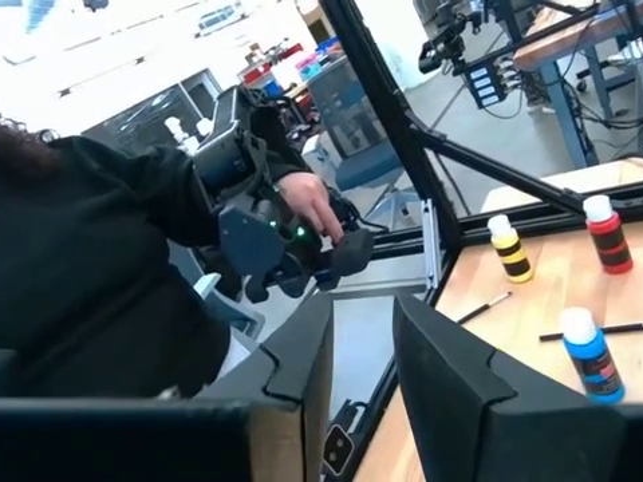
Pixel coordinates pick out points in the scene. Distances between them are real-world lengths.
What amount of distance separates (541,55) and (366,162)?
1.309 meters

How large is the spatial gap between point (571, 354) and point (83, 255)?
21.92 inches

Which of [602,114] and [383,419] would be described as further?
[602,114]

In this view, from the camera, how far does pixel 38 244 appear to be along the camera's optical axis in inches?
20.39

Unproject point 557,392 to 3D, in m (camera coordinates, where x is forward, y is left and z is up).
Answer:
(0.060, -0.033, -0.021)

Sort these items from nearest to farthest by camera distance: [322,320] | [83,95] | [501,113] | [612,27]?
[322,320], [612,27], [501,113], [83,95]

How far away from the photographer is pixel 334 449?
0.493 meters

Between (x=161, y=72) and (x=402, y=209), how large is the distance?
3.180m

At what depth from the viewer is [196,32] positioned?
189.61 inches

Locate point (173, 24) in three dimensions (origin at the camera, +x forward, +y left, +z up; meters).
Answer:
(4.677, 1.598, 2.340)

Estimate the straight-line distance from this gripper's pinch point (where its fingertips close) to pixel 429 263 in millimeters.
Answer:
640

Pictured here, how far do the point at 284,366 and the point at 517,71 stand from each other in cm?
208.6

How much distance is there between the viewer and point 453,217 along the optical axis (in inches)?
29.71

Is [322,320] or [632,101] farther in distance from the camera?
[632,101]

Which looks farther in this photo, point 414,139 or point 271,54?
point 271,54

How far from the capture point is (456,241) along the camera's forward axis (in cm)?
76.5

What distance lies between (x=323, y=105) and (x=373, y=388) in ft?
9.057

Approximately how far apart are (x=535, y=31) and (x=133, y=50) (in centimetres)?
402.9

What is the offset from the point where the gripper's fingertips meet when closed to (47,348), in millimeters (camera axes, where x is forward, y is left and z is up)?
(387, 324, -105)

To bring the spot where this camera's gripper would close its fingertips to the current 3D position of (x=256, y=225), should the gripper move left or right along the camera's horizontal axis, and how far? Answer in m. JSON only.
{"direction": "left", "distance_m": 0.066}

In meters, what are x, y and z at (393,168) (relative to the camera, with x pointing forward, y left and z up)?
(2.705, -0.448, 0.455)

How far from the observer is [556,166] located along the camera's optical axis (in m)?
2.413

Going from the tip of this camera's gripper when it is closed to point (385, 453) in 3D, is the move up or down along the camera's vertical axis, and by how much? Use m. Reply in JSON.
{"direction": "down", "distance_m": 0.228}

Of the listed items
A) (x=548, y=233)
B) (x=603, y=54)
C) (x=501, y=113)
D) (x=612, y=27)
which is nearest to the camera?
(x=548, y=233)

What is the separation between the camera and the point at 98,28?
419.6 centimetres

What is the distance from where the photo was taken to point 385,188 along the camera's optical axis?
3.154 m

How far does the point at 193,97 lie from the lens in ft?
15.772
